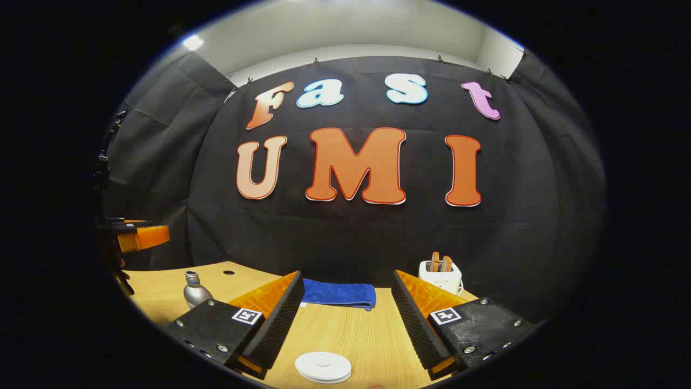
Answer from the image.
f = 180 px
<question>Depth difference? point column 349, row 277 vs. the folded blue cloth @ column 337, row 294. No need to be exact.</question>
<answer>Point column 349, row 277 is farther by 9 centimeters.</answer>
<question>How far is the white toaster @ column 441, row 275 from where the picture was taken? No need to be exact.</question>
<answer>36 centimeters.</answer>
<question>Checking: how far is the white toaster @ column 441, row 275 from point column 421, row 116? No need to be exact.</question>
<answer>My estimate is 64 centimeters.</answer>
